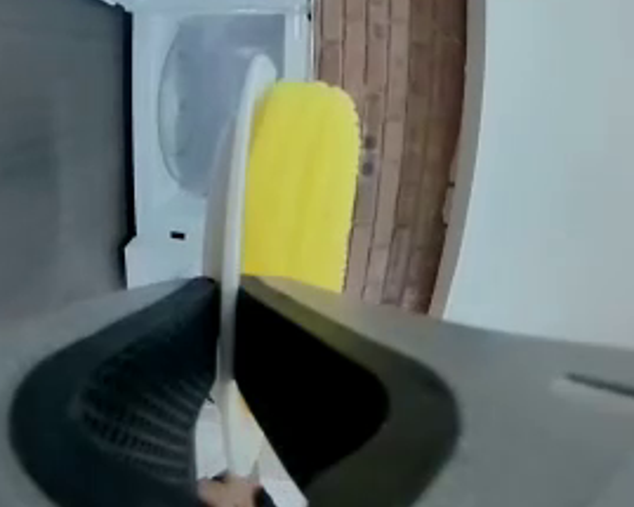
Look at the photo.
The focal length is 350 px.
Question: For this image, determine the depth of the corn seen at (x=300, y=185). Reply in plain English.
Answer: From the viewpoint of this photo, the corn seen at (x=300, y=185) is 5.7 inches away.

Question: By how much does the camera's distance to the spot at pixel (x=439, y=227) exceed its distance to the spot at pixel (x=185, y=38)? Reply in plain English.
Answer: Relative to the camera, the spot at pixel (x=439, y=227) is deeper than the spot at pixel (x=185, y=38) by 25.9 inches.

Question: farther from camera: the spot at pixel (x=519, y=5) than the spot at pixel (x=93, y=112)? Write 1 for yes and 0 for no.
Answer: 1

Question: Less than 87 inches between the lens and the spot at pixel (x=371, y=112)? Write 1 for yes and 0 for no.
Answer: 1

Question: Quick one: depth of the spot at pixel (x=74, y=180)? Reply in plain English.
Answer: The camera is separated from the spot at pixel (x=74, y=180) by 13.2 inches.

